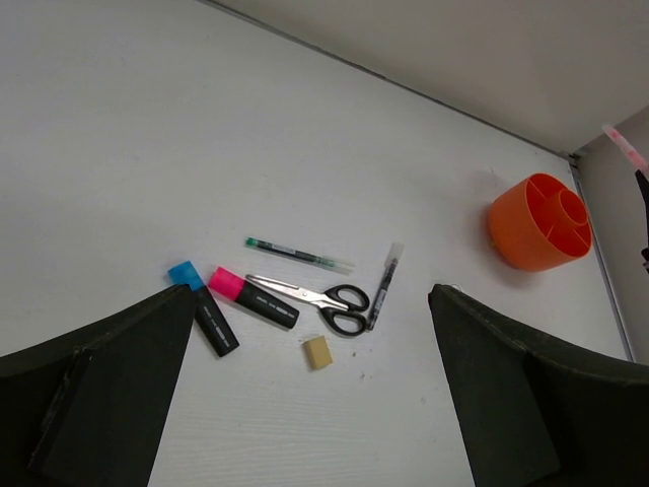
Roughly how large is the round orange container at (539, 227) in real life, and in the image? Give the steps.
Real span ≈ 14.4 cm
Edge pixels: (494, 241), (583, 205)
Span in pixels = √((583 - 494)² + (241 - 205)²) = 96 px
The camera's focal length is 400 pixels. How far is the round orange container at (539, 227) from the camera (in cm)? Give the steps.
Depth = focal length · real span / span in pixels = 400 · 14.4 / 96 = 60.0 cm
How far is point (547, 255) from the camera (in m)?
0.586
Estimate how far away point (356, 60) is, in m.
0.703
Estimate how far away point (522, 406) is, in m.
0.082
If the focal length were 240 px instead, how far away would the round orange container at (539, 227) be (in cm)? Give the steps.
Depth = focal length · real span / span in pixels = 240 · 14.4 / 96 = 36.0 cm
